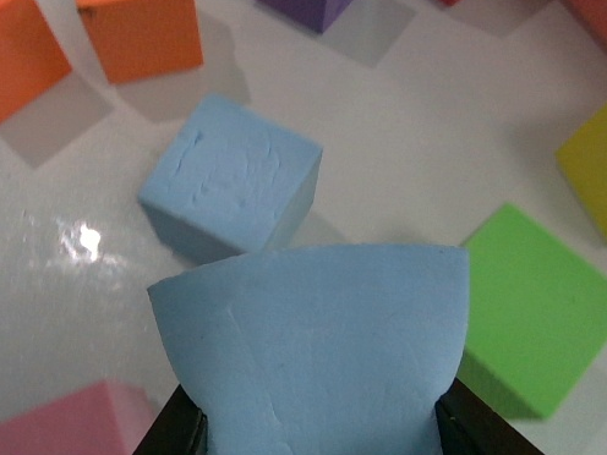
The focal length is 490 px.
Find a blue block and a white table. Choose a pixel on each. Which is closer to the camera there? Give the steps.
Blue block: pixel (230, 181), depth ≈ 20.2 cm
White table: pixel (9, 284), depth ≈ 25.3 cm
Depths: 20.2 < 25.3
Closer to the camera: blue block
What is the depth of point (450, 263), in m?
0.086
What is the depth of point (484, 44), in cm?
30.7
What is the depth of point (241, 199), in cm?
19.9
